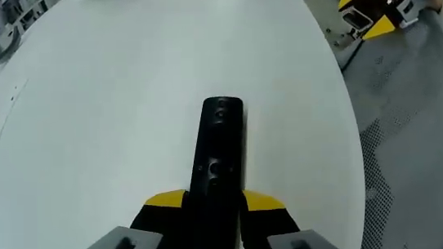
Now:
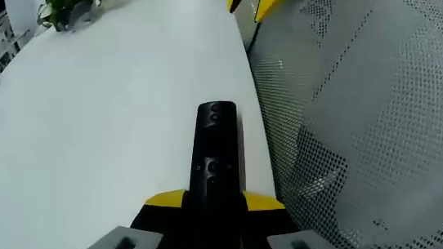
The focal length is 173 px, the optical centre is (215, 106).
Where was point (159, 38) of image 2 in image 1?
[256, 31]
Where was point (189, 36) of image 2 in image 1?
[287, 37]
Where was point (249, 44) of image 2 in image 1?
[342, 64]
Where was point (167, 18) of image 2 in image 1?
[252, 5]
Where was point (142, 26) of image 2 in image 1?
[225, 8]
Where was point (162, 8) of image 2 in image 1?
out of view
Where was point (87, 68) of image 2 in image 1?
[165, 46]
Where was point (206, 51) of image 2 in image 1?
[311, 63]
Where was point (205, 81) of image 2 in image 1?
[321, 101]
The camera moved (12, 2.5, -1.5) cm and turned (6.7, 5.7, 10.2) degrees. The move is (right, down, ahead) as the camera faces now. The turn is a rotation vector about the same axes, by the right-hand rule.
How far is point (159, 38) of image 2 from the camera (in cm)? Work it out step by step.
Match in image 1: (256, 31)
Lens distortion: too large to triangulate
Estimated depth ≈ 28.2 cm
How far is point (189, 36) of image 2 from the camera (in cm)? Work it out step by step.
Match in image 1: (287, 37)
Lens distortion: too large to triangulate
Estimated depth ≈ 28.5 cm
